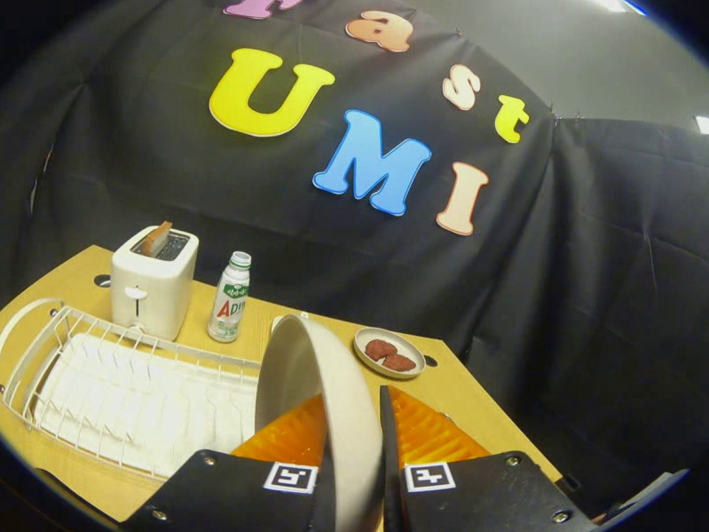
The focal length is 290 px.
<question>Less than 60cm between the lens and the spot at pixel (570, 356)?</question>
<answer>No.</answer>
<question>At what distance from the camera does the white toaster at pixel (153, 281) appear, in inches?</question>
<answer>About 13.7in.</answer>
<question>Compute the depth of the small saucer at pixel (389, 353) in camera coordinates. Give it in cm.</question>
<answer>About 67.0cm from the camera.</answer>
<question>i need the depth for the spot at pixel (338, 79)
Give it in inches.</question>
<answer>28.1in.</answer>
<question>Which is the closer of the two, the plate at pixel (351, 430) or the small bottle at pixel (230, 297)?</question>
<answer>The plate is closer.</answer>
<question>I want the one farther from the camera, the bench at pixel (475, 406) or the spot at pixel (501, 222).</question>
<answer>The spot at pixel (501, 222), I'd say.</answer>
